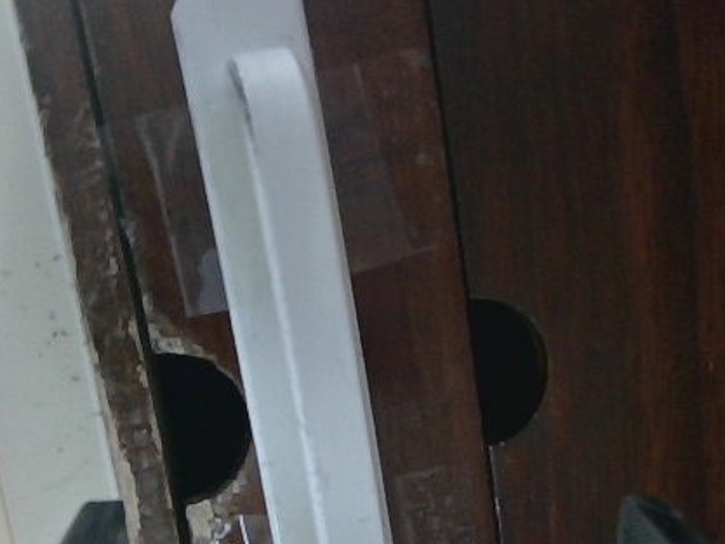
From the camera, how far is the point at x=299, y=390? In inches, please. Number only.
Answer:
6
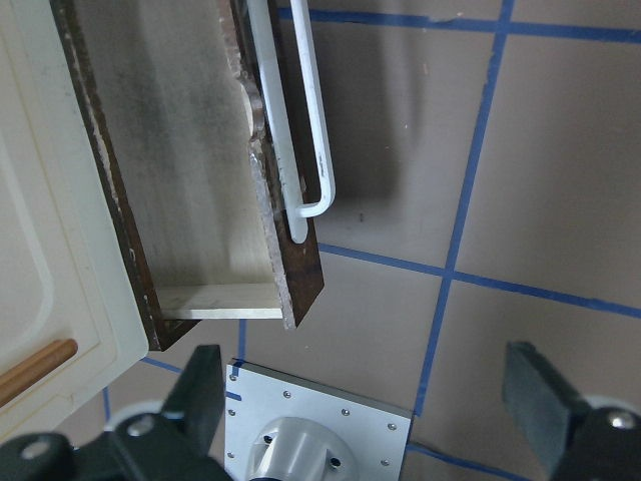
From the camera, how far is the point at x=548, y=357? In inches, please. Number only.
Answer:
19
